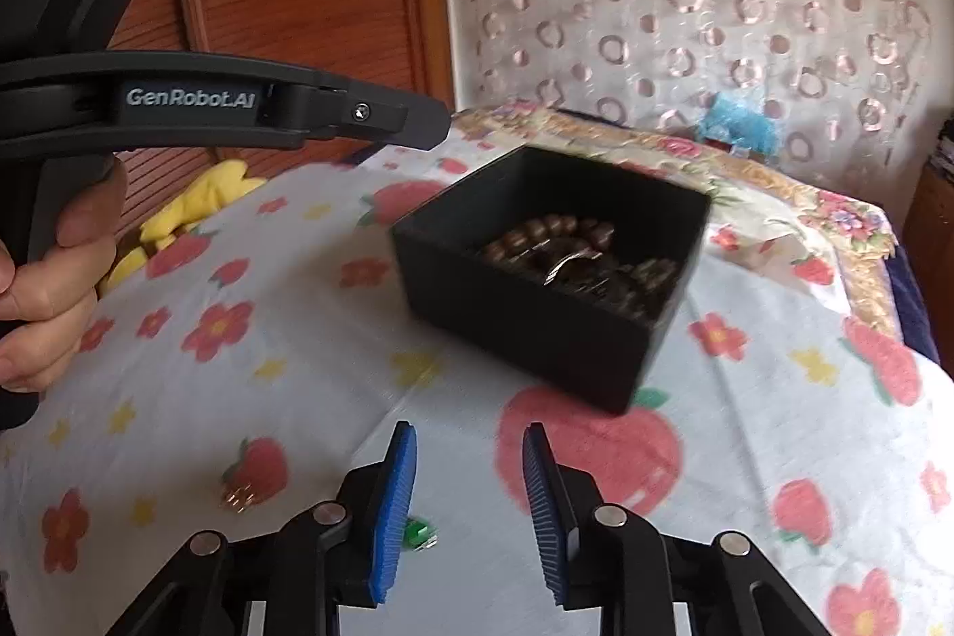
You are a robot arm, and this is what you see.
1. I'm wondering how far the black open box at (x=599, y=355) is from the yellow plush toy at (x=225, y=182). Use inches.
about 25.1 inches
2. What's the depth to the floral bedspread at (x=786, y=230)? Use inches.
about 30.5 inches
